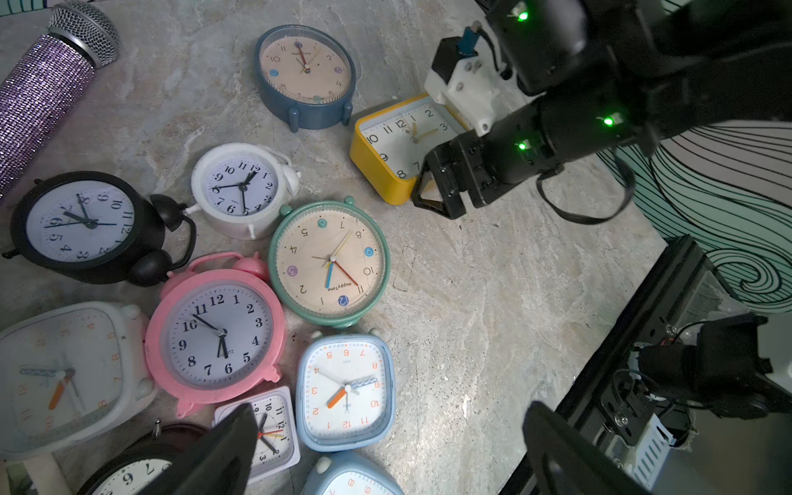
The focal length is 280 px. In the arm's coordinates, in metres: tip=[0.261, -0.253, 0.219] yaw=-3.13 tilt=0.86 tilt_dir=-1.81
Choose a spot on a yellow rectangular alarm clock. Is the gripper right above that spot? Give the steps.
Yellow rectangular alarm clock: pixel (394, 145)
Spot straight below the gripper: (335, 379)
Offset right in the picture ≈ 0.050 m
Offset up in the picture ≈ 0.241 m
Picture right, in the arm's axes = (cos(yaw), sin(yaw)) = (cos(-3.13), sin(-3.13)) = (-1.000, -0.012)
Picture up, in the arm's axes = (-sin(yaw), cos(yaw)) = (0.012, -1.000)
Move = offset right × picture right + offset up × picture up = 0.050 × (-1.000, -0.012) + 0.241 × (0.012, -1.000) = (-0.047, -0.242) m
Goal = tip + move = (0.261, -0.253) + (-0.047, -0.242) = (0.214, -0.495) m
Length of the move = √((-0.047)² + (-0.242)²) = 0.247 m
Lined up (within 0.02 m)? 0.247 ≥ 0.02, so no
